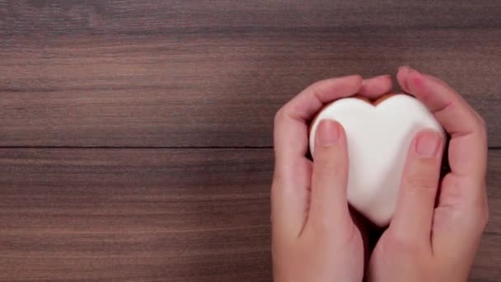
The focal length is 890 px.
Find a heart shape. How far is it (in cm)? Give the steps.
Pixel: (377, 147)
Edge pixels: (369, 219), (382, 97)
Span in pixels = sqrt((382 - 369)^2 + (219 - 97)^2) = 123 px
Real span ≈ 6.7 cm
Depth = focal length * real span / span in pixels = 890 * 6.7 / 123 = 48.5 cm
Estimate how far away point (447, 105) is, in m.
0.49
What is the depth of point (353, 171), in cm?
48.9
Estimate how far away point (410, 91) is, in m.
0.50
